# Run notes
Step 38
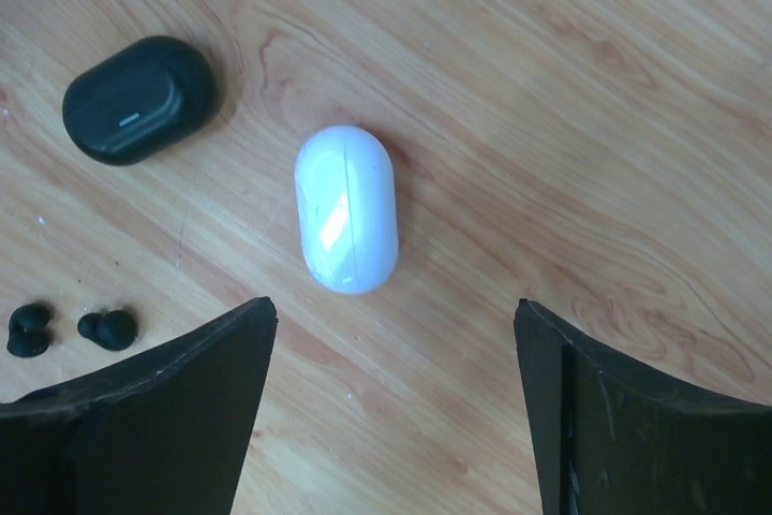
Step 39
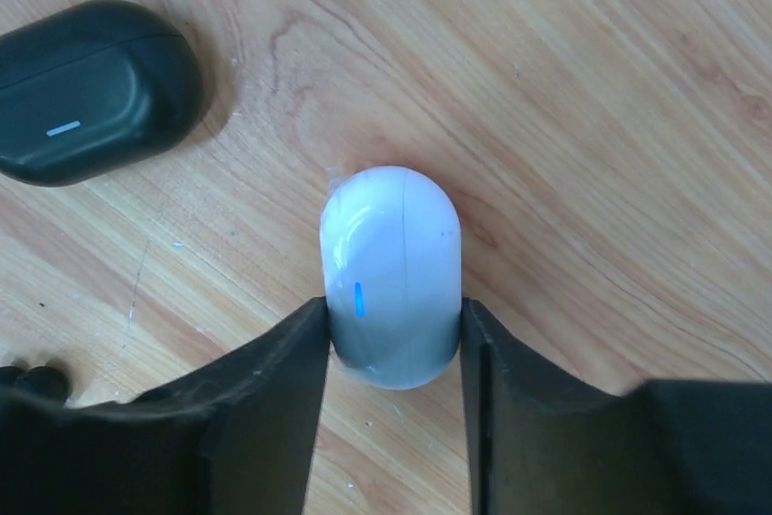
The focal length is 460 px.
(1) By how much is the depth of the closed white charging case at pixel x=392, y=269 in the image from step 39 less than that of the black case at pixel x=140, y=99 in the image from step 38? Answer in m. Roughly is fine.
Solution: 0.05 metres
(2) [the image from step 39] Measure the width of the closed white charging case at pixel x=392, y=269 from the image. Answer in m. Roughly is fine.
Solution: about 0.04 metres
